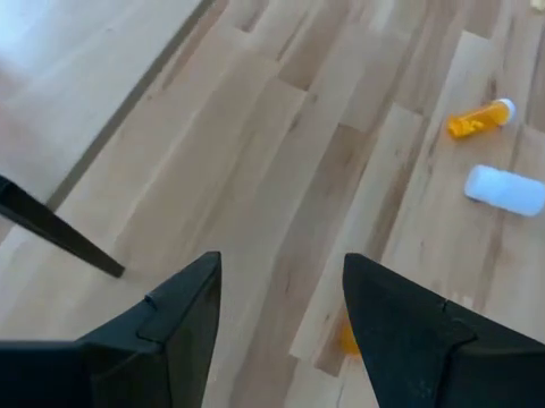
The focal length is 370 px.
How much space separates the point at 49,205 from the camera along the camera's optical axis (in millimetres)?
183

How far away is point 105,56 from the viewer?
215 mm

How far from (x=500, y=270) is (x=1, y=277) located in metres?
0.444

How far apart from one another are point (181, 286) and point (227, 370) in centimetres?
24.2

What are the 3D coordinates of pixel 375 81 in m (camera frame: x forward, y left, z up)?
(0.413, -0.113, 0.136)

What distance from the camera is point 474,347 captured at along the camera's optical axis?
0.058 meters

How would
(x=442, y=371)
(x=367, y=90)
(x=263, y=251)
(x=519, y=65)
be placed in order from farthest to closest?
(x=519, y=65), (x=367, y=90), (x=263, y=251), (x=442, y=371)

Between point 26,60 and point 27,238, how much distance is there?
6.84 inches

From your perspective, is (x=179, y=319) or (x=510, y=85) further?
(x=510, y=85)

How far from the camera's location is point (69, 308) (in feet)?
0.978

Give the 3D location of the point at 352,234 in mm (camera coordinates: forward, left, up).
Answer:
(345, -74, -28)

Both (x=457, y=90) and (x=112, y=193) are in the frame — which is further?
(x=457, y=90)

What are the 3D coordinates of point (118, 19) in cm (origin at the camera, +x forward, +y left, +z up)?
(22.6, 9.7, 11.6)

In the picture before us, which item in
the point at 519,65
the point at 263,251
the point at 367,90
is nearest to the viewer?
the point at 263,251

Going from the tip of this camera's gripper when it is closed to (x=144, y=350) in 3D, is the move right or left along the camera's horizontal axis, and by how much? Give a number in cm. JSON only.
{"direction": "left", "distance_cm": 2.4}

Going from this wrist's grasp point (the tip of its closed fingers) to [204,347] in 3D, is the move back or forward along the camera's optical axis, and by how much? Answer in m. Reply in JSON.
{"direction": "back", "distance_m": 0.026}

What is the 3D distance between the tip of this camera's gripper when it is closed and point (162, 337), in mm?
56

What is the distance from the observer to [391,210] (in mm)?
357

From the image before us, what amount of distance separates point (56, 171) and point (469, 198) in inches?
14.05

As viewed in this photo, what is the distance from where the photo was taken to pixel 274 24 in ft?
1.417

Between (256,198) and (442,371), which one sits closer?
(442,371)

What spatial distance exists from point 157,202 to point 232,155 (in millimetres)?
85

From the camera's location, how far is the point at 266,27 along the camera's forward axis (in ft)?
1.406

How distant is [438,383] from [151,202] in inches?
12.28

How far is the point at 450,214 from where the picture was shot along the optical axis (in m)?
0.361

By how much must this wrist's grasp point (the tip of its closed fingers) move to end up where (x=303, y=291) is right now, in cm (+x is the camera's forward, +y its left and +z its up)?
(21.1, -2.2, -5.6)

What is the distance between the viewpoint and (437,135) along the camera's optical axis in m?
0.393
